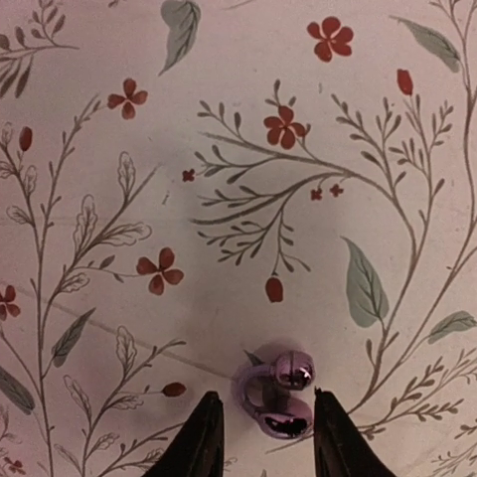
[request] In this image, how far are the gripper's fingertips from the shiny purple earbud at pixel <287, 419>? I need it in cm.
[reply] approx. 1.1 cm
